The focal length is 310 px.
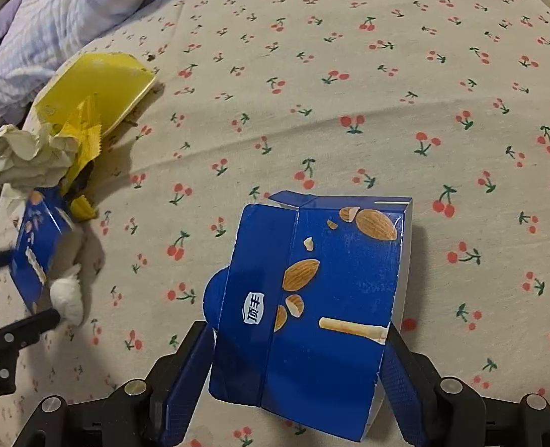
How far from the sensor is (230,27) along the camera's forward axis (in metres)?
0.249

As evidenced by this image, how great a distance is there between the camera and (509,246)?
123 millimetres

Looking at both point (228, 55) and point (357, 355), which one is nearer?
point (357, 355)

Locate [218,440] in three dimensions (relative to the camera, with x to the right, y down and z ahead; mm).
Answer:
(-33, 116, 136)

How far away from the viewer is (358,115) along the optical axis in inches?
6.85

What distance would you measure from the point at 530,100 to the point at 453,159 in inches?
3.29

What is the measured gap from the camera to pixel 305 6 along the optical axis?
229 mm

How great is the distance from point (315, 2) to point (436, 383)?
29.3 centimetres

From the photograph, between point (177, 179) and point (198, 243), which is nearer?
point (198, 243)

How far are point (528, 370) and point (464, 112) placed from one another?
5.82 inches

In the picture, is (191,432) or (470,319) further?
(191,432)

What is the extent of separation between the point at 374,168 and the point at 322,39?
0.123 metres

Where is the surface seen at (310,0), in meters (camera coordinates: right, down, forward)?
(0.029, -0.207, 0.231)

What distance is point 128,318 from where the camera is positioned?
0.177 m

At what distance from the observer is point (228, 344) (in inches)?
4.54

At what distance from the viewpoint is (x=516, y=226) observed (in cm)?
12.4

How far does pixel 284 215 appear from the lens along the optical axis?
5.08 inches

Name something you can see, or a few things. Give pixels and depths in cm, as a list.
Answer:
- cherry-print bedsheet (392, 69): 17.9 cm
- yellow bag (100, 90): 21.2 cm
- torn blue box (317, 295): 11.5 cm
